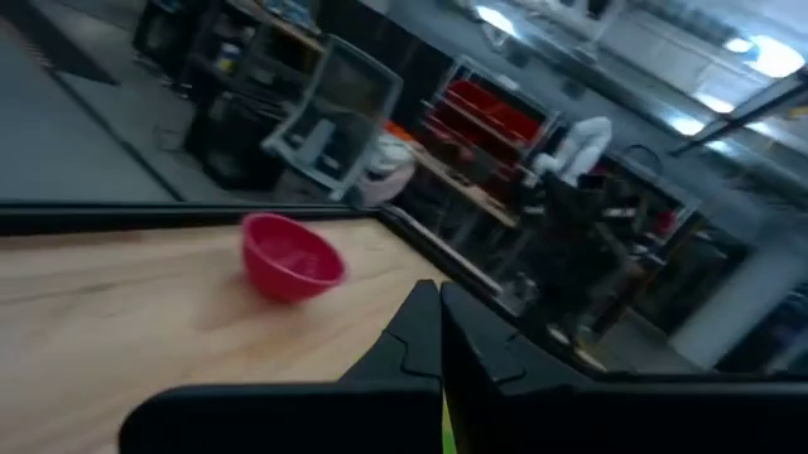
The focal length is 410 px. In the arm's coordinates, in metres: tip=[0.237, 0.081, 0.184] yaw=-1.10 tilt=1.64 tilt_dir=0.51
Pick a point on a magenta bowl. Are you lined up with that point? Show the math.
Magenta bowl: pixel (293, 256)
Spot straight below the gripper: below the picture
Gap right in the picture ~ -0.057 m
Gap up in the picture ~ 0.331 m
Picture right, in the arm's axes = (cos(yaw), sin(yaw)) = (cos(-1.10), sin(-1.10)) = (0.454, -0.891)
Picture up, in the arm's axes = (-sin(yaw), cos(yaw)) = (0.891, 0.454)
Move = gap right * picture right + gap up * picture up = -0.057 * (0.454, -0.891) + 0.331 * (0.891, 0.454) = (0.269, 0.201) m
Target = tip + move = (0.237, 0.081) + (0.269, 0.201) = (0.506, 0.282) m
Distance to move = sqrt(0.269**2 + 0.201**2) = 0.336 m
Lined up (within 0.02 m)? 0.336 >= 0.02, so no
